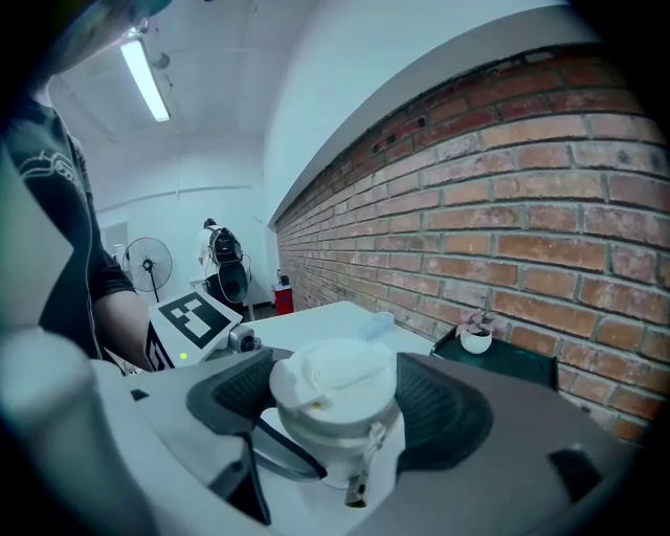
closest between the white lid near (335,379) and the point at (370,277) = the white lid near (335,379)
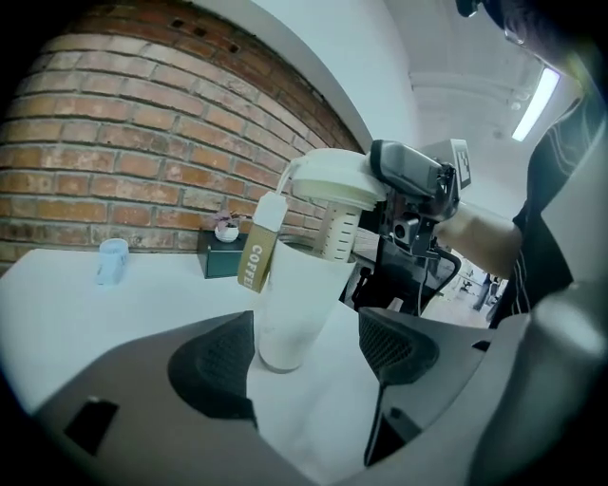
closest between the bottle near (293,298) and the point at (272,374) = the bottle near (293,298)
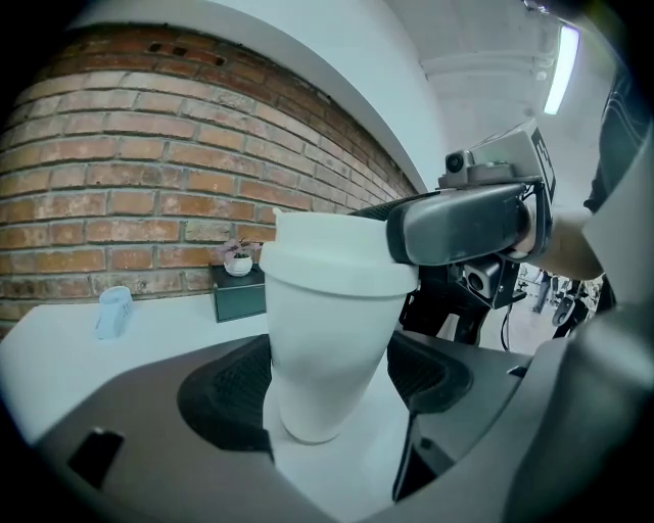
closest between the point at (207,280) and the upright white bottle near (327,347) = the upright white bottle near (327,347)
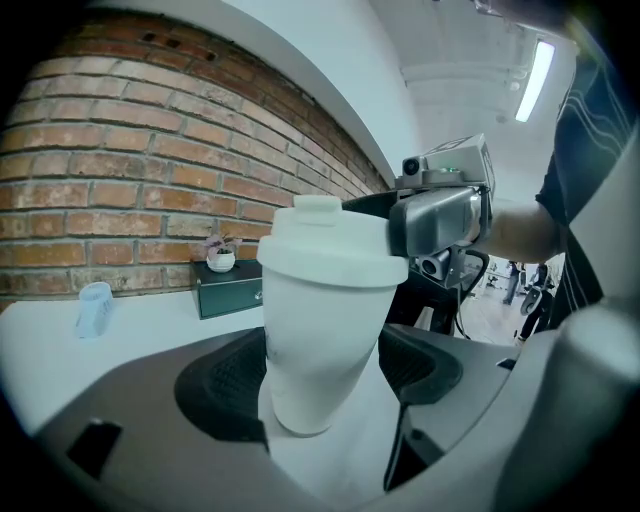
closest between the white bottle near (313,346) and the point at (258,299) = the white bottle near (313,346)
